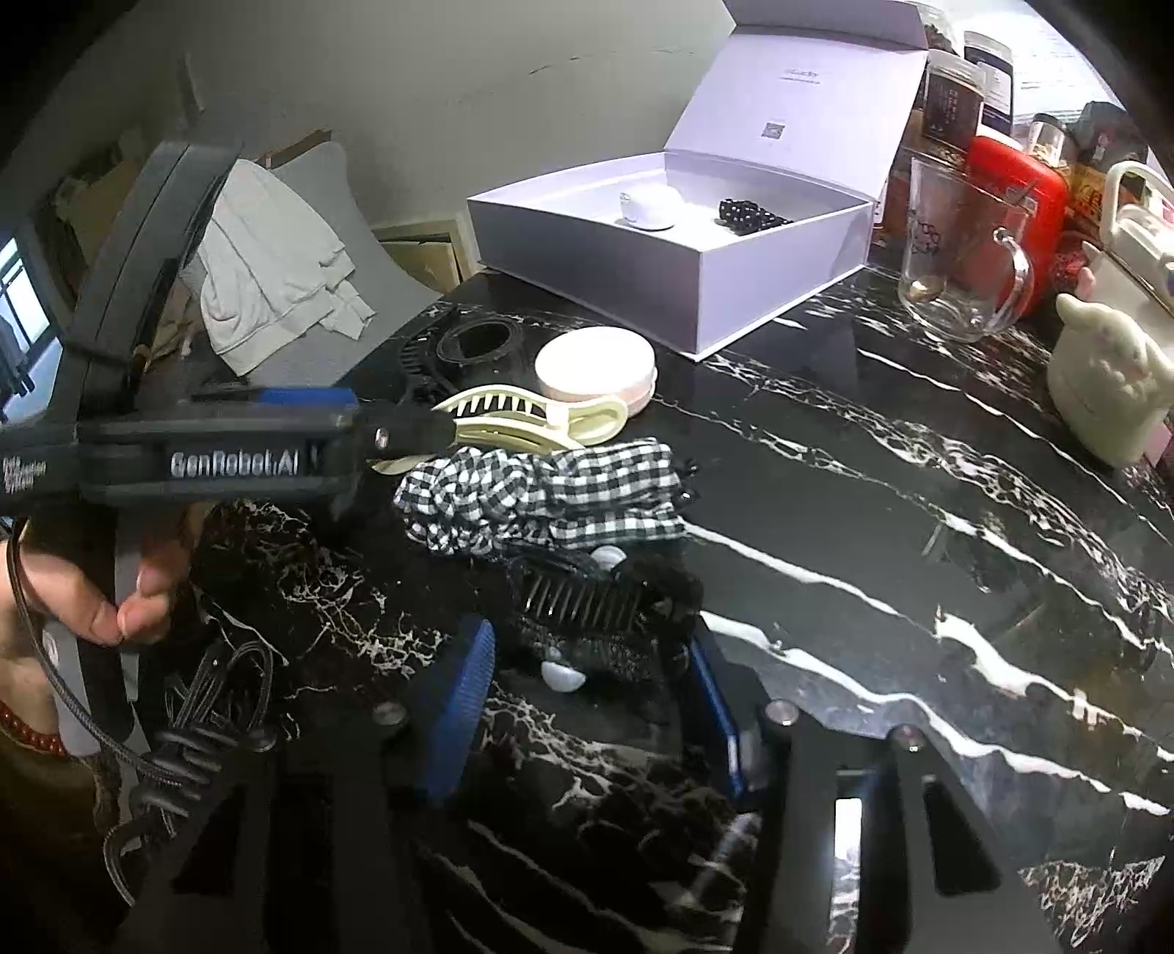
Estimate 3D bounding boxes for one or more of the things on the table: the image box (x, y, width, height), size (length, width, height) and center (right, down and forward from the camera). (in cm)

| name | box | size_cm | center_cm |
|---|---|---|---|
| black white checkered scrunchie | [395, 439, 290, 116] | [8.9, 2.7, 3.3] | [-1.6, 1.2, 14.4] |

